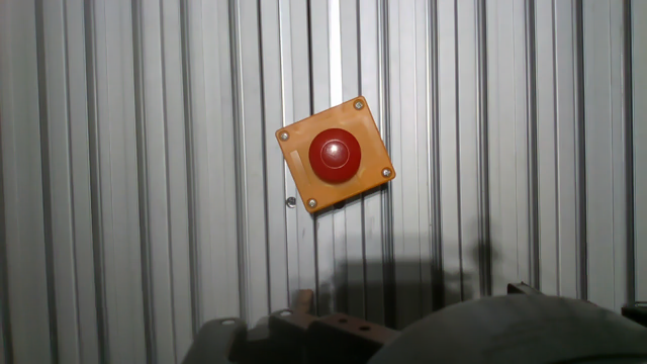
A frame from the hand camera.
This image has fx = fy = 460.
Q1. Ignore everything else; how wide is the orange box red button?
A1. My estimate is 7.6 cm.

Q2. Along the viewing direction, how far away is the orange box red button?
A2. 34.3 cm, roughly.

